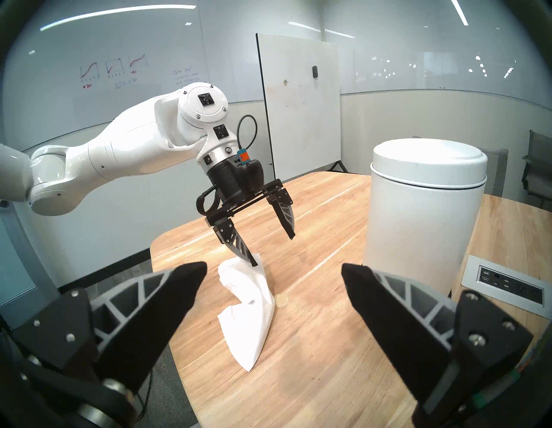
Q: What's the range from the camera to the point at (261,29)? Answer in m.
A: 2.0 metres
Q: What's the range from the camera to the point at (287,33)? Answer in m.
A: 2.2 metres
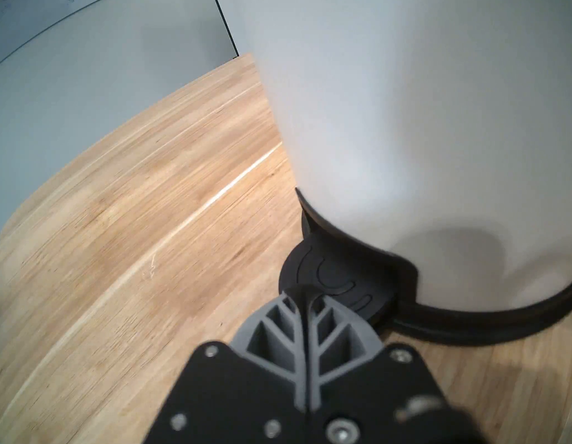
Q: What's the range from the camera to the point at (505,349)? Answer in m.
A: 0.1 metres
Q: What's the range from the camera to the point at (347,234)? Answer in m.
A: 0.1 metres
